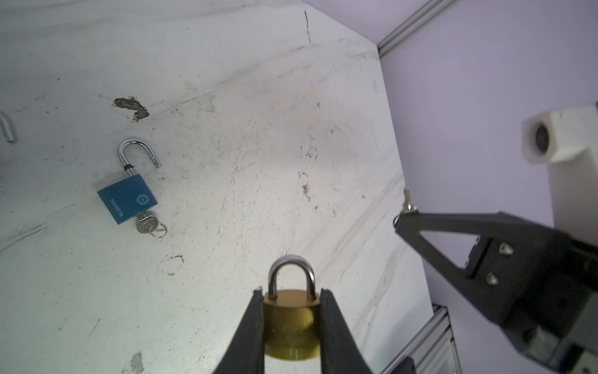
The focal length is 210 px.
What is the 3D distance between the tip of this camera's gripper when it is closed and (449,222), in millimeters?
135

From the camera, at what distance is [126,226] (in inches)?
8.48

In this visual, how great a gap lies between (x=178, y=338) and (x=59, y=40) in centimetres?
31.0

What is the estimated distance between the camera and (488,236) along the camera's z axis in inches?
5.63

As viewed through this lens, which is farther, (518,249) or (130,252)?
(130,252)

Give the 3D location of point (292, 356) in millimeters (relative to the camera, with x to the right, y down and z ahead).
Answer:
(0, 51, 67)

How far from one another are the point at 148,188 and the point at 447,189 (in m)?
0.646

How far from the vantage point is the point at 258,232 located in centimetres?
29.7

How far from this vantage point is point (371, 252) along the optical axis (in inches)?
17.07

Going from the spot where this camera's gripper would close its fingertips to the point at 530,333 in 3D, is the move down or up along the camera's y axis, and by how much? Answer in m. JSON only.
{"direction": "down", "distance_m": 0.028}

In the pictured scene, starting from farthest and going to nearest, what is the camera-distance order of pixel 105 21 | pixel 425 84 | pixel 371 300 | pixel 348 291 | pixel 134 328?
pixel 425 84 > pixel 371 300 > pixel 348 291 > pixel 105 21 > pixel 134 328

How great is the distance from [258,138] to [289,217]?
0.408 ft

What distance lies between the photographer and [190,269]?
9.50 inches

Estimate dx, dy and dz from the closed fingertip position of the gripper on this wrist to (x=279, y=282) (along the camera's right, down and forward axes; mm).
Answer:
(-20, 81, 208)

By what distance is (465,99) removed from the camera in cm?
50.8

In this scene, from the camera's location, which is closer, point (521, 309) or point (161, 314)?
point (521, 309)

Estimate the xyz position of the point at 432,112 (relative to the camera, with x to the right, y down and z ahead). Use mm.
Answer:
(372, -180, 565)

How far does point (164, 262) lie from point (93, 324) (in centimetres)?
6.8

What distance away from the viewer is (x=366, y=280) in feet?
1.340

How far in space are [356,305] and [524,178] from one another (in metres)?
0.433

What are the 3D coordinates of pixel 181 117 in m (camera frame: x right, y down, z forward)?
(-0.141, -0.078, 0.266)

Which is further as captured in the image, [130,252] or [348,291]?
[348,291]

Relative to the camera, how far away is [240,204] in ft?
0.948

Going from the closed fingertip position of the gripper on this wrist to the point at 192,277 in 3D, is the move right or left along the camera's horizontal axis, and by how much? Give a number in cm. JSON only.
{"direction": "left", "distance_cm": 11.5}

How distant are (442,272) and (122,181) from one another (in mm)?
294

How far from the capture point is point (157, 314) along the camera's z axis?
8.54 inches

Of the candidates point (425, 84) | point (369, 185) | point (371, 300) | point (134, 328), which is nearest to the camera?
point (134, 328)
